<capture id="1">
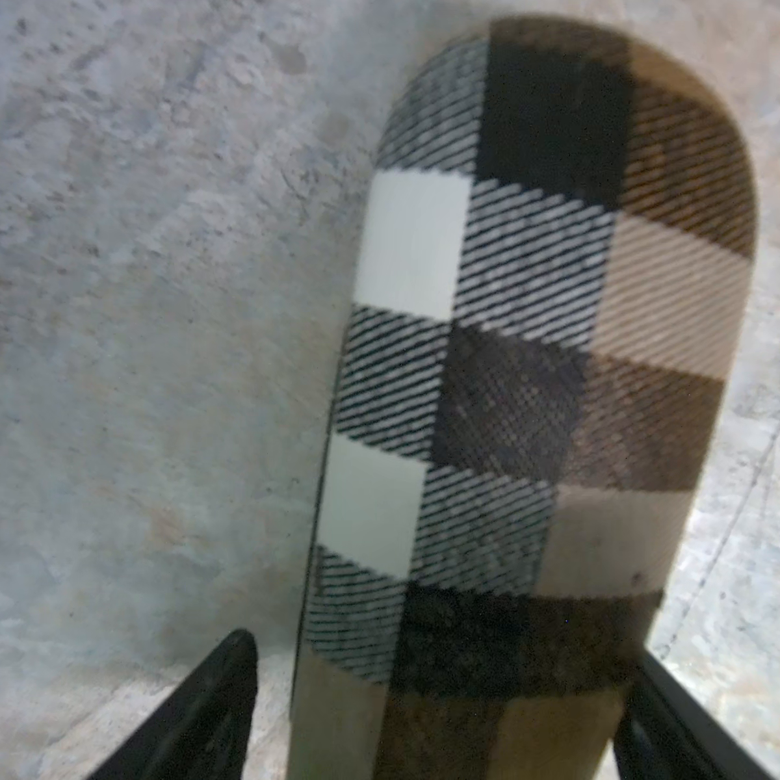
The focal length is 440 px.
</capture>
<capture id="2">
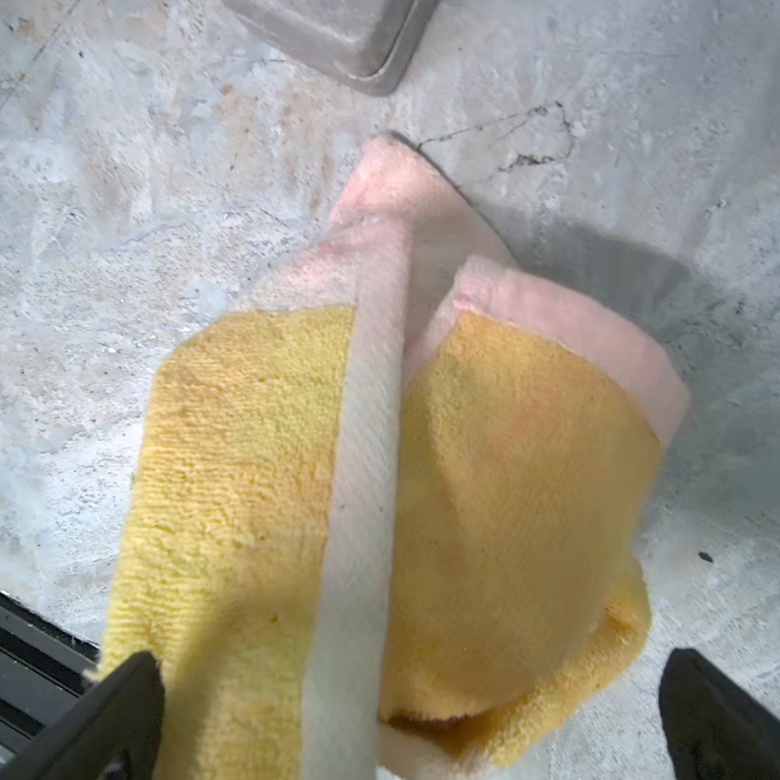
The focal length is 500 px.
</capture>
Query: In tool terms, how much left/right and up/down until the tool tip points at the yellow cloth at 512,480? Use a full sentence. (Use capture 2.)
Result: The gripper is lined up with the yellow cloth at 512,480 once it moves 19 millimeters right and 23 millimeters up.
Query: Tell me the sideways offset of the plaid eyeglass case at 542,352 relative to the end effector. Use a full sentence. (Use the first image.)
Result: The left-right offset of the plaid eyeglass case at 542,352 with respect to the end effector is 14 millimeters right.
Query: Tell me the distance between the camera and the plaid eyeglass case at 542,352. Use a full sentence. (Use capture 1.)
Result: The camera sees the plaid eyeglass case at 542,352 at a depth of 55 millimeters.
